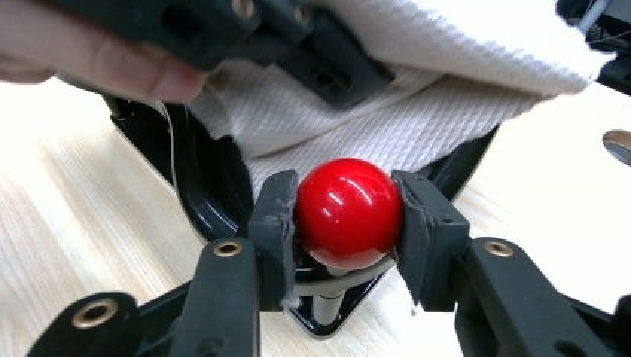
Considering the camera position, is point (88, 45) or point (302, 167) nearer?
point (88, 45)

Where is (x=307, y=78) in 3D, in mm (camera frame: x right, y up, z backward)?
(-2, 30, -98)

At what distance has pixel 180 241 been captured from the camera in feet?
0.767

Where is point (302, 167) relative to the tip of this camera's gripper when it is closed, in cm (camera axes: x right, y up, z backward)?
(-1.4, 1.1, -2.5)

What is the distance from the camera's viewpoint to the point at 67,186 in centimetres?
25.9

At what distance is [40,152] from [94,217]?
0.095 metres

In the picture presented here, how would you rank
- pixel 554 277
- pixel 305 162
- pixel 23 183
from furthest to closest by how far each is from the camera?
1. pixel 23 183
2. pixel 554 277
3. pixel 305 162

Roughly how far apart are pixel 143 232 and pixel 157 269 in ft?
0.109

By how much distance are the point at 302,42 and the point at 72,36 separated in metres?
0.053

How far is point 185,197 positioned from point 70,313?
0.062 metres

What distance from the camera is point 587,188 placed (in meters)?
0.274

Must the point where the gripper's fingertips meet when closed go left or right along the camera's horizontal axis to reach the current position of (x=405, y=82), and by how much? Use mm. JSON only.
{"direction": "right", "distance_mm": 23}

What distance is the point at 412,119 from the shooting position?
4.87 inches

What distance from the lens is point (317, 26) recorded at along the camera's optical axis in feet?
0.283

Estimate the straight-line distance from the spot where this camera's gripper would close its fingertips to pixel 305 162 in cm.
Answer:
3.1

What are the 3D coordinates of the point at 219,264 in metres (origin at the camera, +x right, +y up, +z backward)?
(-0.019, -0.017, -0.063)

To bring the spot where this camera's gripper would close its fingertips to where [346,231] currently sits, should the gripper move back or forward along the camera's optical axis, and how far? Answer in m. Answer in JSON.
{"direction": "back", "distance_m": 0.032}

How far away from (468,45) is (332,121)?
5.2cm

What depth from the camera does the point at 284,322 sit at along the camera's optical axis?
0.203 meters

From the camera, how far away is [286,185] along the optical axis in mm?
91

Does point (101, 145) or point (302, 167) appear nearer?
point (302, 167)

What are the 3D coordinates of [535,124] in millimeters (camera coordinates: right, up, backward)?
(218, 54, -319)

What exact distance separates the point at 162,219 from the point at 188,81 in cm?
18.7

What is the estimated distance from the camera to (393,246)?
0.298 ft

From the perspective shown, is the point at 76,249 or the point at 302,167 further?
the point at 76,249

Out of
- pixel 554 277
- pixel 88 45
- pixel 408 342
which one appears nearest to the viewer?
pixel 88 45

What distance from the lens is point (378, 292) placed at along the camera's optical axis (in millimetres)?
216
